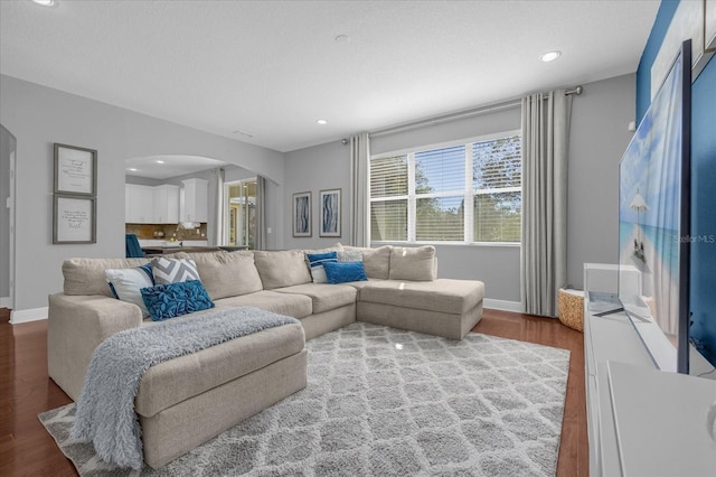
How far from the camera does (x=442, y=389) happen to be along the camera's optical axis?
6.84 feet

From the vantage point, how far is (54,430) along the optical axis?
5.41 feet

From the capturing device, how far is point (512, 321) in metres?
3.66

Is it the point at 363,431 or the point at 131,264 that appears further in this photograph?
the point at 131,264

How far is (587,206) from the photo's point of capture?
143 inches

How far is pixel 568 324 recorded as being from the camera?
11.1 ft

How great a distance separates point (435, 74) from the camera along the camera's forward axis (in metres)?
3.40

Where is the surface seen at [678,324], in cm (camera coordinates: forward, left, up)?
(107, -104, -28)

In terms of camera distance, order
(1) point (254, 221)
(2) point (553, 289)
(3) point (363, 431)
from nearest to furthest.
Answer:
(3) point (363, 431)
(2) point (553, 289)
(1) point (254, 221)

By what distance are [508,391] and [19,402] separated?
9.60 ft

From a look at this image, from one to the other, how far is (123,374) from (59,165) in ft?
12.1

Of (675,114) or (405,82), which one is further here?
(405,82)

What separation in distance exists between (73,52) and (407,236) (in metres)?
4.31

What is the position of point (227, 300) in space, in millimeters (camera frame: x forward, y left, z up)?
(2744, 1088, -518)

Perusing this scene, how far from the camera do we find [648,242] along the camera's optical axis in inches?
57.2

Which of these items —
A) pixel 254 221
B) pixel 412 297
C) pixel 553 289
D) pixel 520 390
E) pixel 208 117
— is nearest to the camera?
pixel 520 390

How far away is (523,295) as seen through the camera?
397 cm

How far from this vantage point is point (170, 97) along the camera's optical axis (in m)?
4.00

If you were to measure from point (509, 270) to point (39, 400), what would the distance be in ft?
14.6

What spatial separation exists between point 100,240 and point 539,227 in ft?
17.6

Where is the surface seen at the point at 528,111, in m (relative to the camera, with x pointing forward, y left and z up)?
(3.90, -2.02, 1.51)

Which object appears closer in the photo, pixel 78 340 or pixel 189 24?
pixel 78 340

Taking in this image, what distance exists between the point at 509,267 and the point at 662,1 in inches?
109
